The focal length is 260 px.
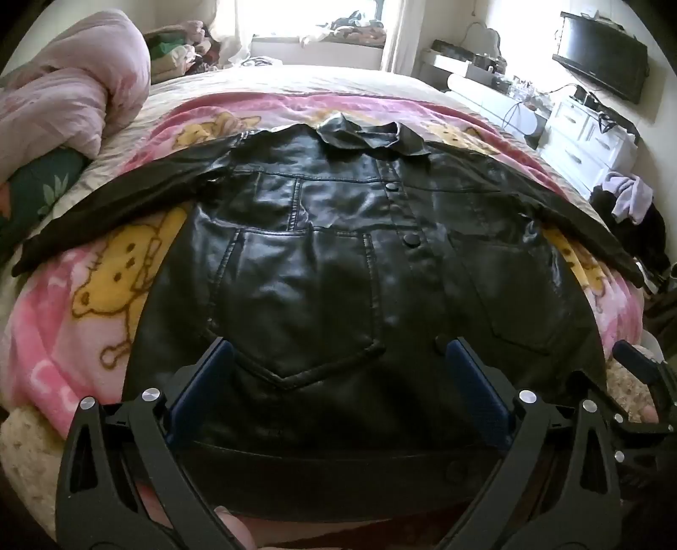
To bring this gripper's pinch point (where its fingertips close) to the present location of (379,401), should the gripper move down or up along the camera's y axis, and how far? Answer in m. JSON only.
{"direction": "down", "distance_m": 0.048}

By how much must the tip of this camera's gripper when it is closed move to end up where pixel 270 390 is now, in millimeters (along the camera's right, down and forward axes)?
(-41, 39, 14)

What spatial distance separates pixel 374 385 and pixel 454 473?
3.41 inches

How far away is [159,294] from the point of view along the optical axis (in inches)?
6.74

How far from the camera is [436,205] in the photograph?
12.51 inches

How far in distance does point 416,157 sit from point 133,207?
1.417ft

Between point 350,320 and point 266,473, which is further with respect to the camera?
point 350,320

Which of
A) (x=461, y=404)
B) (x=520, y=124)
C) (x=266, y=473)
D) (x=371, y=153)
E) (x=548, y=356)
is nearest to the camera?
(x=266, y=473)

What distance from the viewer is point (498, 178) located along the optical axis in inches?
14.58

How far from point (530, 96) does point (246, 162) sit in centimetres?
212.9

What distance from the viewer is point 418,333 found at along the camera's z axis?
0.183m

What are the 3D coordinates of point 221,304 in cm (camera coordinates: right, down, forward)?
(-8.6, 2.6, 17.8)

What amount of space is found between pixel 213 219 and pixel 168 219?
0.069m

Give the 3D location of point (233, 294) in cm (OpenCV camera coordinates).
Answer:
(-7.9, 1.8, 18.6)

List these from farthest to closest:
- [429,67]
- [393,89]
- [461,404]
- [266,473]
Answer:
[429,67]
[393,89]
[461,404]
[266,473]

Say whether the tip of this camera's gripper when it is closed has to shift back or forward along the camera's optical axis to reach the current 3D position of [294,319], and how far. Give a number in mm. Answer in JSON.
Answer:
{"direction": "forward", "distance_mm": 48}

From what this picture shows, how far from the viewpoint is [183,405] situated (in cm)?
6.5

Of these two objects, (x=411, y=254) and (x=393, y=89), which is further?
(x=393, y=89)

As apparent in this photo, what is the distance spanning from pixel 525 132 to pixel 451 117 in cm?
109.7

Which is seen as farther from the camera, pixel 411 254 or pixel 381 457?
pixel 411 254

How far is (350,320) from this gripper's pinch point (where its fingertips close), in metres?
0.055

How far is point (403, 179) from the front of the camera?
13.81 inches

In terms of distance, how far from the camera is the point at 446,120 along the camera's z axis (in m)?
0.629

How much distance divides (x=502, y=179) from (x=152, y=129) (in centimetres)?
80.3

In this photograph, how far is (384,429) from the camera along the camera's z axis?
5.43 inches

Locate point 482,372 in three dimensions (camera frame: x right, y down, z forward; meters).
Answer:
(0.053, 0.038, 0.080)

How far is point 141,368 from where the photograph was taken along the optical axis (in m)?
0.130
